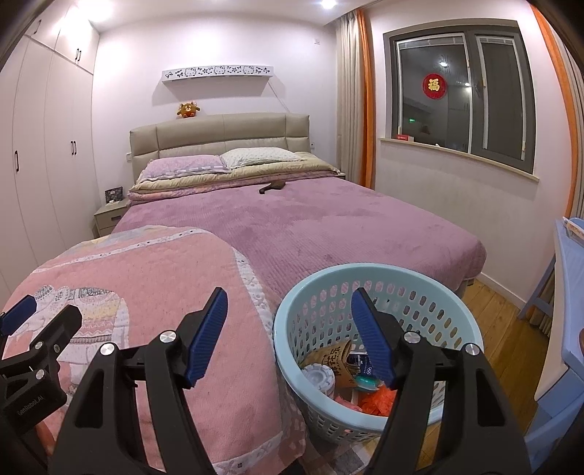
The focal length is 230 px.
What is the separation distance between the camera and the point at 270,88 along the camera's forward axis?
6.875 ft

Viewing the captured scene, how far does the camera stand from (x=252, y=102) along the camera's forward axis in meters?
2.092

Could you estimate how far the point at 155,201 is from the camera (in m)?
1.340

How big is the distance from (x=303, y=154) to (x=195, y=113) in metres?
1.195

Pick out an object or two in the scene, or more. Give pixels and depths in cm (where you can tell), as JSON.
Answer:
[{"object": "wooden floor", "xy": [500, 311]}, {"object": "white round container", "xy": [319, 378], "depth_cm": 25.3}, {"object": "blue chair", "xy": [569, 278]}, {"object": "purple bedspread", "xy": [329, 227], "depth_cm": 91.5}, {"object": "light blue perforated basket", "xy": [412, 285], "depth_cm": 31.5}, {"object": "brown printed wrapper", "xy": [338, 360], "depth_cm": 28.3}]

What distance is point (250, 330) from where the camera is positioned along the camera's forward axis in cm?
21.3

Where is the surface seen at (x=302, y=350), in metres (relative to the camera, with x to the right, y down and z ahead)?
(0.015, 0.164, 0.299)

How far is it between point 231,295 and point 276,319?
0.062 metres

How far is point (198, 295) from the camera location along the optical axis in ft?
0.832

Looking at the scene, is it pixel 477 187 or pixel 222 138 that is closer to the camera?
pixel 477 187

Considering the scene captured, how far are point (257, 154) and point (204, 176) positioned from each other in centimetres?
48.0

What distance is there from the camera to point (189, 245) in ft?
1.168

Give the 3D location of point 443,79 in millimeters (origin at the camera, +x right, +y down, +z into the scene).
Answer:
(1332, -1387, 1262)

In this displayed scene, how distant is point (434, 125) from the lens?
153.6cm

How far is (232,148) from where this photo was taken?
1975 mm

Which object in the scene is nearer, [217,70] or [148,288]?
[148,288]

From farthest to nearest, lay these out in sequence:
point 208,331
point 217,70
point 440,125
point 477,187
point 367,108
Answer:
point 367,108
point 217,70
point 440,125
point 477,187
point 208,331

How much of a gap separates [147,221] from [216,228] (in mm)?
478
